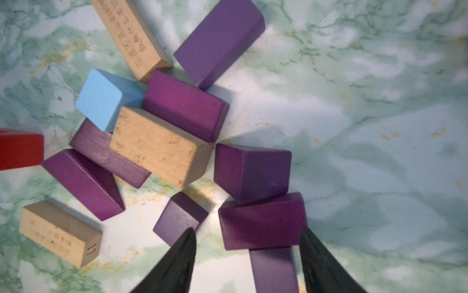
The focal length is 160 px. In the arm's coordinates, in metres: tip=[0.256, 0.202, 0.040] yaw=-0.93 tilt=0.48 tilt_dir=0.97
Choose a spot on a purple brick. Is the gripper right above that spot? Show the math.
Purple brick: at (231, 26)
Going straight down, the gripper lands at: (247, 223)
Error right in the image ≈ -0.011 m
Error up in the image ≈ 0.122 m
Image right, in the arm's axes = (cos(yaw), sin(yaw)) = (cos(-0.93), sin(-0.93)) = (0.598, -0.802)
Image up, in the arm's axes = (-sin(yaw), cos(yaw)) = (0.802, 0.598)
Move = error right × image right + error up × image up = -0.011 × (0.598, -0.802) + 0.122 × (0.802, 0.598) = (0.091, 0.082) m
Target = tip + move = (0.256, 0.202) + (0.091, 0.082) = (0.347, 0.284) m
Distance to move = √(0.091² + 0.082²) = 0.122 m
Lined up (within 0.02 m)? 0.122 ≥ 0.02, so no
